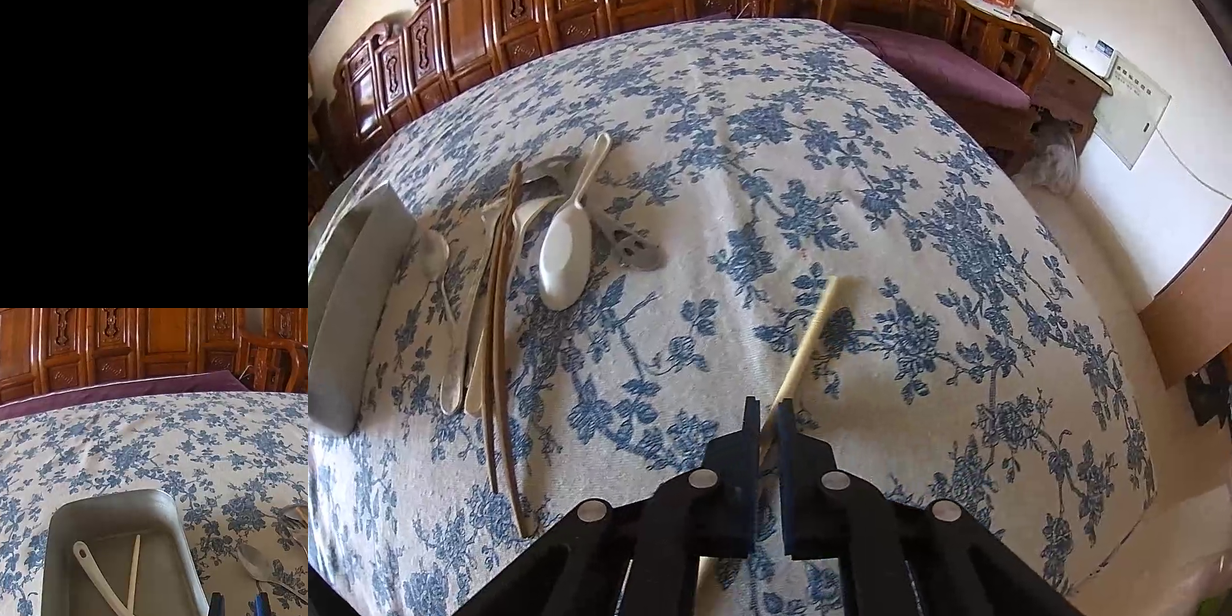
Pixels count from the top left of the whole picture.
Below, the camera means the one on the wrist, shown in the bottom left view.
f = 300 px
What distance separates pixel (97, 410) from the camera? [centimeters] I'd estimate 66.6 cm.
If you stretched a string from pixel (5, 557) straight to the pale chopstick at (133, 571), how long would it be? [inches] Around 6.5 in, point to point.
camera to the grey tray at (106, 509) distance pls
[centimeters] The grey tray at (106, 509) sits about 30.0 cm away.
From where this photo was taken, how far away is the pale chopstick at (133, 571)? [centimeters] The camera is 27.1 cm from the pale chopstick at (133, 571).
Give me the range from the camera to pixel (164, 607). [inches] Close to 9.3 in.
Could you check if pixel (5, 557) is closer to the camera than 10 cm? No
